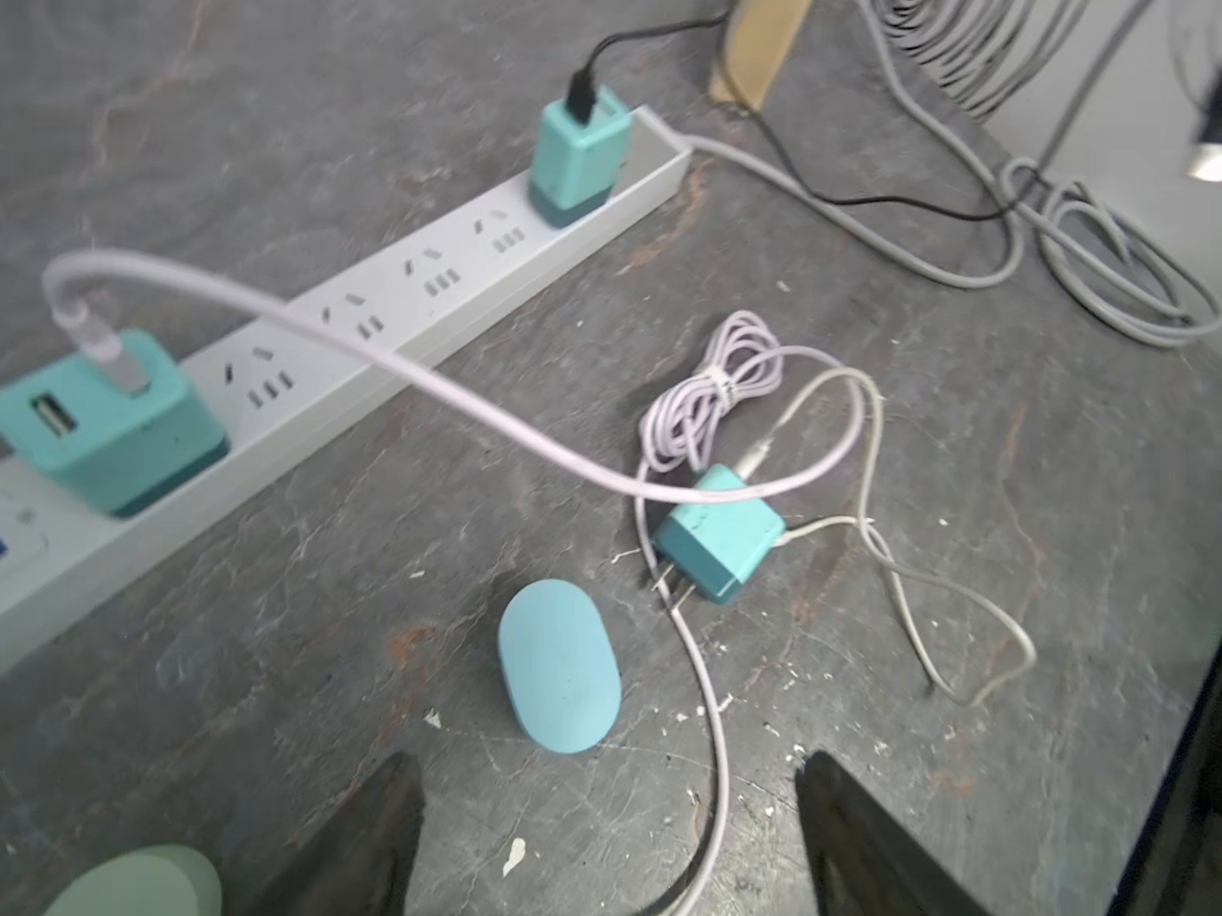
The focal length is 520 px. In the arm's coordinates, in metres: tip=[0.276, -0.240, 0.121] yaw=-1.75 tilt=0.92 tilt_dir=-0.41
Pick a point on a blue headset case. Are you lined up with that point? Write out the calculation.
Blue headset case: at (559, 664)
Spot straight below the gripper: (516, 745)
Offset right in the image ≈ 0.011 m
Offset up in the image ≈ 0.025 m
Image right, in the arm's axes = (cos(yaw), sin(yaw)) = (cos(-1.75), sin(-1.75)) = (-0.178, -0.984)
Image up, in the arm's axes = (-sin(yaw), cos(yaw)) = (0.984, -0.178)
Move = offset right · image right + offset up · image up = 0.011 · (-0.178, -0.984) + 0.025 · (0.984, -0.178) = (0.023, -0.015) m
Target = tip + move = (0.276, -0.240) + (0.023, -0.015) = (0.299, -0.255) m
Distance to move = √(0.023² + (-0.015)²) = 0.027 m
Lined up (within 0.02 m)? 0.027 ≥ 0.02, so no
